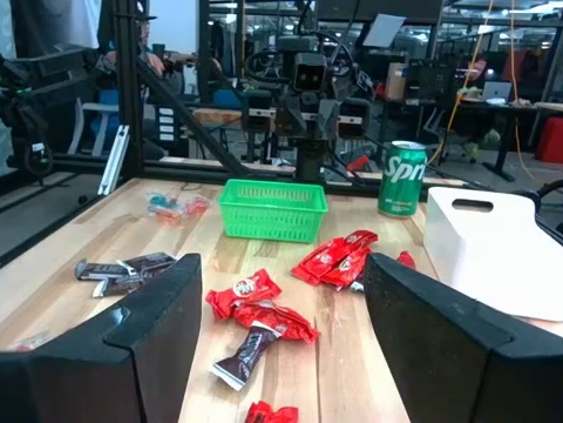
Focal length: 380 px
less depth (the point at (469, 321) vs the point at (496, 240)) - the point at (469, 321)
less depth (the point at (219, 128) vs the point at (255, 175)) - the point at (255, 175)
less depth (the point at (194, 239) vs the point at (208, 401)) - the point at (208, 401)
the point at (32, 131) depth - 76.6 centimetres
